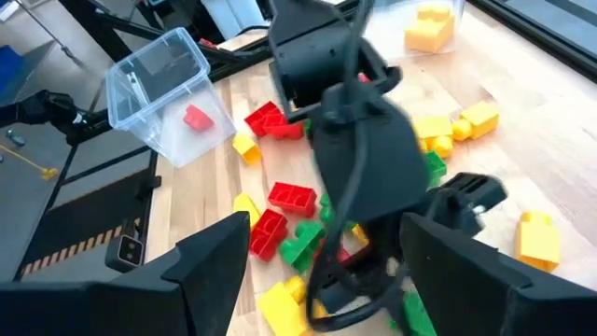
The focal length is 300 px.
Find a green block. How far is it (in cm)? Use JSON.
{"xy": [297, 248], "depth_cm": 37.9}
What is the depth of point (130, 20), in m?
0.626
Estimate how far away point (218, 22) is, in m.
2.260
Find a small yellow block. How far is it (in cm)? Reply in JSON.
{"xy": [537, 234], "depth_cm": 30.2}
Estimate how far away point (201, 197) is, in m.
0.532
